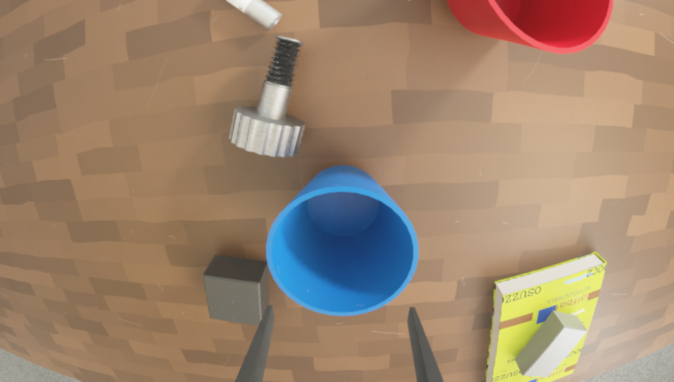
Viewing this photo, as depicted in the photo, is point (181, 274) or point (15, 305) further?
point (15, 305)

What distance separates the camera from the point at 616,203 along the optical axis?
10.09 inches

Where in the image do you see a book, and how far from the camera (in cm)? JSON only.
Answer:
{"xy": [534, 306], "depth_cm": 27.3}

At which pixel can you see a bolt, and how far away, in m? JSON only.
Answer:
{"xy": [272, 109], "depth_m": 0.204}

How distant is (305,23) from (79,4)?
209mm

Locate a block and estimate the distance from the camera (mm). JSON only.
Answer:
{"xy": [237, 289], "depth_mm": 255}

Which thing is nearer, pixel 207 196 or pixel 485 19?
pixel 485 19

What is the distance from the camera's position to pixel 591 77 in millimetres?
217

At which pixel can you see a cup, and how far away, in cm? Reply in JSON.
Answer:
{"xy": [342, 245], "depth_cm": 25.9}

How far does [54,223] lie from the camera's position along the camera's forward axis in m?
0.281

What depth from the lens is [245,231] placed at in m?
0.274

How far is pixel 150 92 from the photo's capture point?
0.763ft

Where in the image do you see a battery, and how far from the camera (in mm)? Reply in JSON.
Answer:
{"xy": [258, 12], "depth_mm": 199}

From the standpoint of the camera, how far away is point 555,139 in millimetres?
238

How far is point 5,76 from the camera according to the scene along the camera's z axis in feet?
0.725

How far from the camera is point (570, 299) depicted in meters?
0.271

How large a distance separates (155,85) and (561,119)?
328 millimetres

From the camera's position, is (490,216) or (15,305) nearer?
(490,216)

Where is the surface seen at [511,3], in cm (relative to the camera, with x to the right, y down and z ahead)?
(12.8, -13.7, 19.8)

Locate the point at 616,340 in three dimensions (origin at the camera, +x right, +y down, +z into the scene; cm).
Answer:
(39.6, 21.1, 33.0)

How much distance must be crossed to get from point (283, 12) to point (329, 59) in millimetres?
48

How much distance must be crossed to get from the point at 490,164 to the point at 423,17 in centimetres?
12.3
